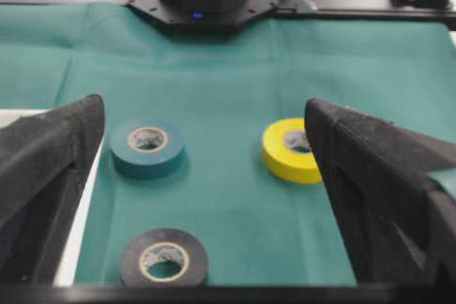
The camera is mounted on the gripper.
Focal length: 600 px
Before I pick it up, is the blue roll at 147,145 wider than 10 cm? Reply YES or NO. NO
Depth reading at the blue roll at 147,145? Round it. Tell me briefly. The camera is 58 cm from the blue roll at 147,145.
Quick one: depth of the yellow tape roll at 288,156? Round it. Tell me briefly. The camera is 56 cm from the yellow tape roll at 288,156.
